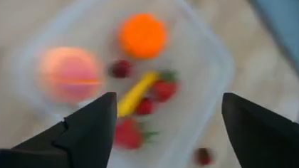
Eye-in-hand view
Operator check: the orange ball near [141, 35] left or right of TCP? left
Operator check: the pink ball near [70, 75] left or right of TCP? left
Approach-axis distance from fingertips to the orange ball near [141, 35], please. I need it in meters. 0.141
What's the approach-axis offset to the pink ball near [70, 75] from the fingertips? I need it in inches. 3.2
